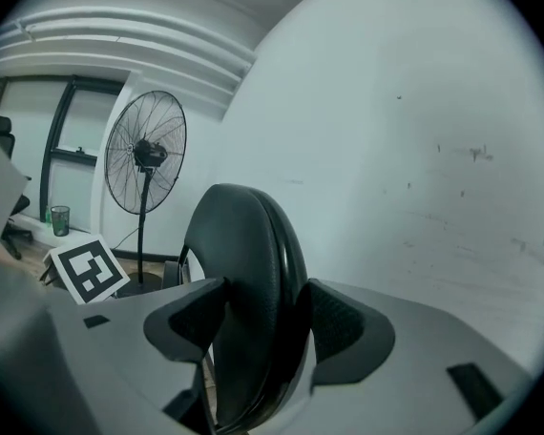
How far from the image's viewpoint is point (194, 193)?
4.095 feet

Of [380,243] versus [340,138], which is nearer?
[380,243]

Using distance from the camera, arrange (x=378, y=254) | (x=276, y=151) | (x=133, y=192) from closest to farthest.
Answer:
(x=378, y=254) → (x=276, y=151) → (x=133, y=192)

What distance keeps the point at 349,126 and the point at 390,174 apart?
0.353 feet

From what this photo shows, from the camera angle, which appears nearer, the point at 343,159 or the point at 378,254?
the point at 378,254

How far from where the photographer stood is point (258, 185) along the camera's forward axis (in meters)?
0.397

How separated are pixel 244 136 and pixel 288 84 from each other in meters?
0.284

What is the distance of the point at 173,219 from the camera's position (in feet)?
3.971

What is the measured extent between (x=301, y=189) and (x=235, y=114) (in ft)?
2.961

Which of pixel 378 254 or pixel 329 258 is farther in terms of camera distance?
pixel 329 258

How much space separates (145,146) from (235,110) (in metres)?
0.655

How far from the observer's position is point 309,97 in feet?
0.903

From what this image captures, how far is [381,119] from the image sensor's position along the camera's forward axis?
15.2cm

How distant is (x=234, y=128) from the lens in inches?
29.75

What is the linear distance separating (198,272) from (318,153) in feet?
3.220

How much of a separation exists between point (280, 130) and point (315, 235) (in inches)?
11.72

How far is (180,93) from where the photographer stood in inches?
37.27

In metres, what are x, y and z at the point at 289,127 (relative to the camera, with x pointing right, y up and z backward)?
(0.046, 0.224, -0.322)

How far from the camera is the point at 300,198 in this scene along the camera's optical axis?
0.264 metres

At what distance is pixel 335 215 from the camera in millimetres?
202

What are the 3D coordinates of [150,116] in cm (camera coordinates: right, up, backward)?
(-74.5, 61.8, -60.0)

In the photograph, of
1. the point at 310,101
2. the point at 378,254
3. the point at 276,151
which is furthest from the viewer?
the point at 276,151

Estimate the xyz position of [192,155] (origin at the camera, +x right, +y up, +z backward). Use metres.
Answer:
(-0.741, 0.573, -1.168)
